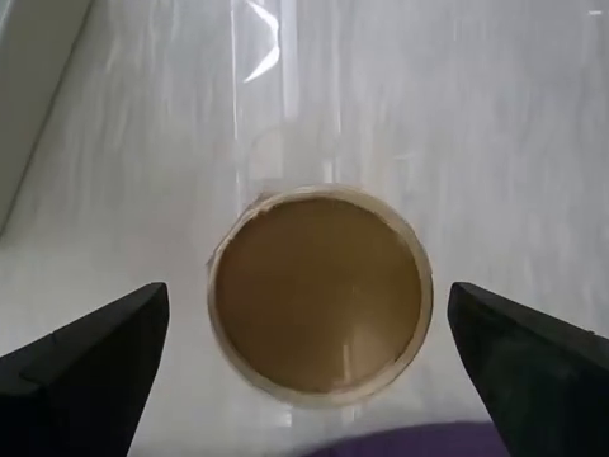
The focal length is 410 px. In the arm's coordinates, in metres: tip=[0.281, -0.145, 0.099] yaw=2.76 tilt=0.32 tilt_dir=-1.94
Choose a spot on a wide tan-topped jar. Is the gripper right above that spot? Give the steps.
Wide tan-topped jar: pixel (319, 295)
Where the gripper would land: (313, 303)
Error right in the image ≈ 0.001 m
Error up in the image ≈ 0.003 m
Image right, in the arm's axes = (cos(yaw), sin(yaw)) = (cos(2.76), sin(2.76)) = (-0.928, 0.372)
Image up, in the arm's axes = (-sin(yaw), cos(yaw)) = (-0.372, -0.928)
Move = error right × image right + error up × image up = 0.001 × (-0.928, 0.372) + 0.003 × (-0.372, -0.928) = (-0.002, -0.002) m
Goal = tip + move = (0.281, -0.145) + (-0.002, -0.002) = (0.279, -0.147) m
Distance to move = √((-0.002)² + (-0.002)²) = 0.003 m
Lined up (within 0.02 m)? 0.003 < 0.02, so yes
